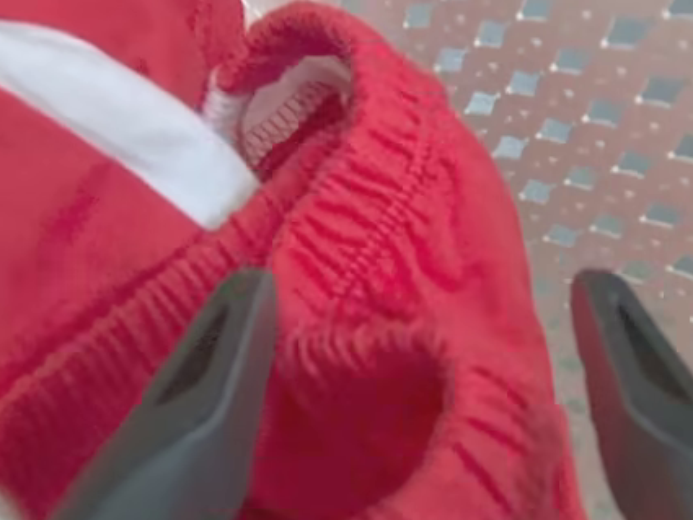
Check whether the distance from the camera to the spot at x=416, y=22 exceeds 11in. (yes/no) No
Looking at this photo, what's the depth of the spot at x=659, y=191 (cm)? ~14.2cm
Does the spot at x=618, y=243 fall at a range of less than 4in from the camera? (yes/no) No
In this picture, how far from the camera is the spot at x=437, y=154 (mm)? ~118mm
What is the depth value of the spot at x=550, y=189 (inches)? ~6.5in
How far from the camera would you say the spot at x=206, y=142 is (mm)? ~130mm
